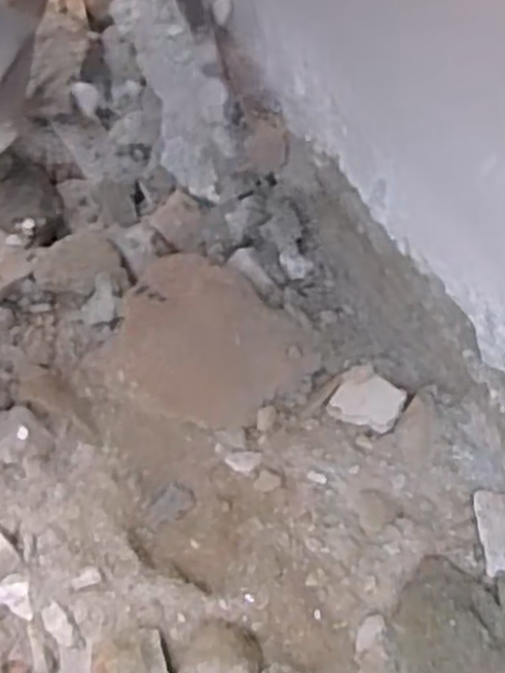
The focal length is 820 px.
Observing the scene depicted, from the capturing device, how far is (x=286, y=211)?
824 mm

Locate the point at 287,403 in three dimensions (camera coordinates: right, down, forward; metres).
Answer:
(0.032, 0.061, 0.750)

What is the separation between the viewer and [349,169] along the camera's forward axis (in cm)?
71.5

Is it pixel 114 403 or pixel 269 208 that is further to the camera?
pixel 269 208

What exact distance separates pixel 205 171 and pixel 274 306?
17.7 cm

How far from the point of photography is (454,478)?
0.69 m

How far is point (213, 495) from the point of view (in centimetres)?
71.4

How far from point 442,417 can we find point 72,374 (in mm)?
344

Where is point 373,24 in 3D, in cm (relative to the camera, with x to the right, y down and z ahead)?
(8.8, -22.6, 60.0)

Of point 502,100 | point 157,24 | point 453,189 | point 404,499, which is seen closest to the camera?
point 502,100

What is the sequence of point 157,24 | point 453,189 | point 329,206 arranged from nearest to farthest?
point 453,189 < point 329,206 < point 157,24

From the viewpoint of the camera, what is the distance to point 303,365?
756mm

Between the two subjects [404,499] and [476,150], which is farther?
[404,499]

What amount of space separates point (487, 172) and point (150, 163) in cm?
55.5

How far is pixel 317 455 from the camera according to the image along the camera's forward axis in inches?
27.40

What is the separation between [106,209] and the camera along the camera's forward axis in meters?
0.99

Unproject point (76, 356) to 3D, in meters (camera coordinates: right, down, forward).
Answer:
(-0.174, 0.019, 0.804)

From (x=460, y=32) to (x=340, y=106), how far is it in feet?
0.56

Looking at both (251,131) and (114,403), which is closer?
(114,403)

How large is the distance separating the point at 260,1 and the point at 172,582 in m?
0.51

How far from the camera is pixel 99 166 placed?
1018 mm

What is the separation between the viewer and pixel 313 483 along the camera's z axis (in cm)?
68.7

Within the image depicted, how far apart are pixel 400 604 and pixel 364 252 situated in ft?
1.06
